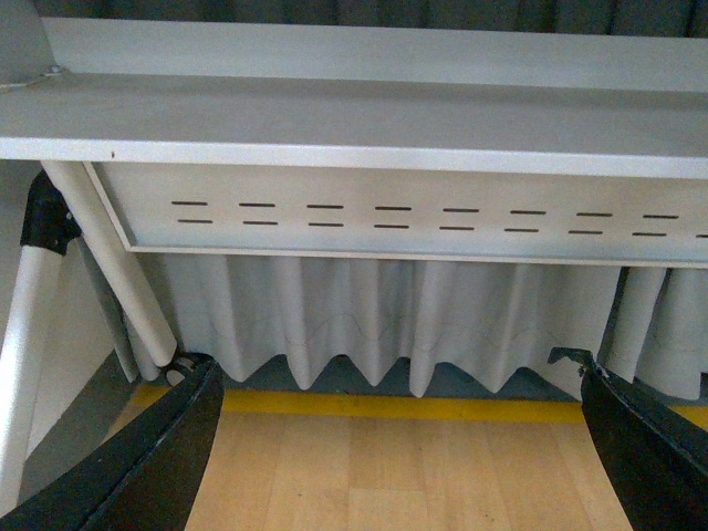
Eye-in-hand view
1. Find a white table leg and give the pixel.
123,267
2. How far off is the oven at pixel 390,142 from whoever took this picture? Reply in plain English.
I can't answer that: there isn't an oven in the photo.
3. At what distance from the camera does the spot at pixel 312,245 appear? Reply in plain English.
The photo places the spot at pixel 312,245 at a depth of 60.6 centimeters.
